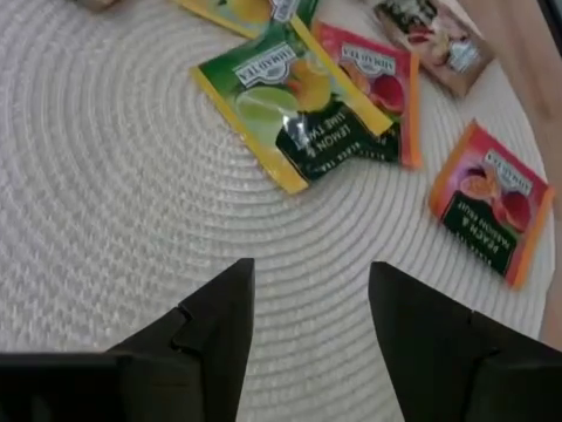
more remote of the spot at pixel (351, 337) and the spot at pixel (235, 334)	spot at pixel (351, 337)
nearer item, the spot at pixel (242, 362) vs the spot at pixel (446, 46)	spot at pixel (242, 362)
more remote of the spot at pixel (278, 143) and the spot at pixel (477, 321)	spot at pixel (278, 143)
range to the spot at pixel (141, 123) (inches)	6.3
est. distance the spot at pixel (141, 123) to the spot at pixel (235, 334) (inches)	4.5
